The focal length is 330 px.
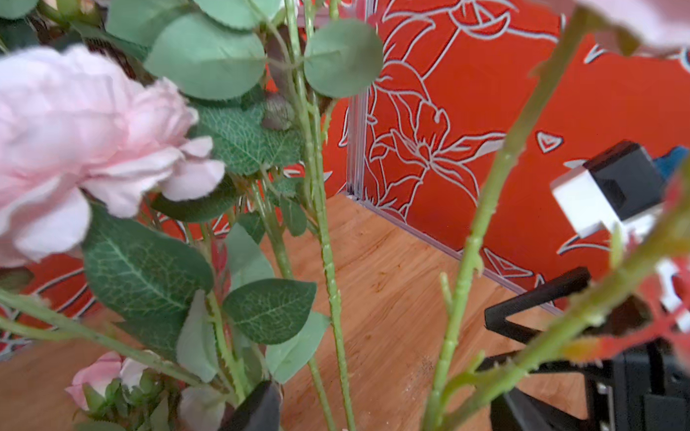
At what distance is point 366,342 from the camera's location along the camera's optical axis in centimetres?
51.8

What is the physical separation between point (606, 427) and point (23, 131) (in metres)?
0.245

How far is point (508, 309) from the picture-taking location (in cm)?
23.5

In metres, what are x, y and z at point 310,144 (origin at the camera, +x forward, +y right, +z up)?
(0.166, -0.016, 0.033)

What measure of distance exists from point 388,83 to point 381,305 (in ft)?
1.499

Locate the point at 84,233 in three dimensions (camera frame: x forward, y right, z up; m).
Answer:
(0.107, -0.076, -0.005)

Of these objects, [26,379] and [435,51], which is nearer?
[26,379]

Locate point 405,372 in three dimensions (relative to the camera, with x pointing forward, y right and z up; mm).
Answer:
(479, 91, -212)

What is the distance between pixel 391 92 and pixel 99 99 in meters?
0.701

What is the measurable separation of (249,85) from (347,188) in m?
0.780

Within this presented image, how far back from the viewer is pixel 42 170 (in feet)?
0.322

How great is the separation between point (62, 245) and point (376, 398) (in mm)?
428

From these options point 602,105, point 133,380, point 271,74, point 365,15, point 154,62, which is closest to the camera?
point 154,62

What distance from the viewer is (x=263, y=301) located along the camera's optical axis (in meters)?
0.137

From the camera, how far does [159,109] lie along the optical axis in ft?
0.376

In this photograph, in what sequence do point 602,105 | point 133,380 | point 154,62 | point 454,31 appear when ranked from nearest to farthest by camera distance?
1. point 154,62
2. point 133,380
3. point 602,105
4. point 454,31

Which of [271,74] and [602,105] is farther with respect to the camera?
[602,105]

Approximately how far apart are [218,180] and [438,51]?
2.002 feet

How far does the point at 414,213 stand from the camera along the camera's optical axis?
2.691 ft

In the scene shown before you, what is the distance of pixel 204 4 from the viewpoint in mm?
125

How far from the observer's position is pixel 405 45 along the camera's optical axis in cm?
67.2

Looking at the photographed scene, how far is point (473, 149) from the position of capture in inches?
25.27
